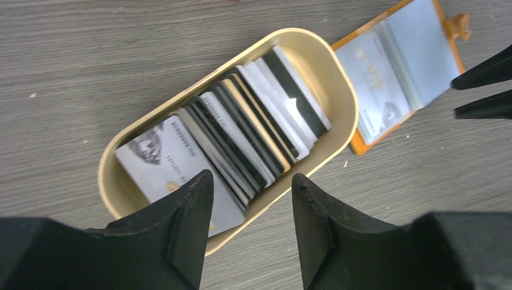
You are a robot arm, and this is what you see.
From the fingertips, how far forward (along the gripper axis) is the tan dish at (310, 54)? Approx. 11.0 cm.
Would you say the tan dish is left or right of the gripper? The answer is right.
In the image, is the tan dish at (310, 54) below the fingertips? No.
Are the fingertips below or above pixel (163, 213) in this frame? The fingertips appear above pixel (163, 213) in the frame.
